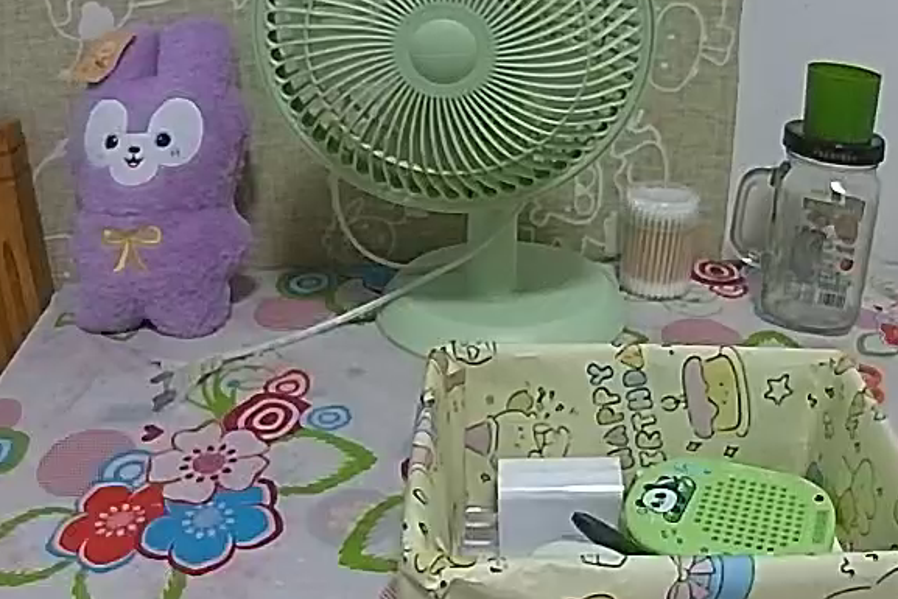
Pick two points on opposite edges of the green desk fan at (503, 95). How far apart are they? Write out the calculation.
True size ≈ 20.6 cm
Edge pixels: (273, 95), (635, 95)
Size in pixels = 635 - 273 = 362 px
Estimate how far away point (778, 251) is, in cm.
64.5
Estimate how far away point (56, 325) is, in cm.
67.8
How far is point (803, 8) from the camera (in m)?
0.687
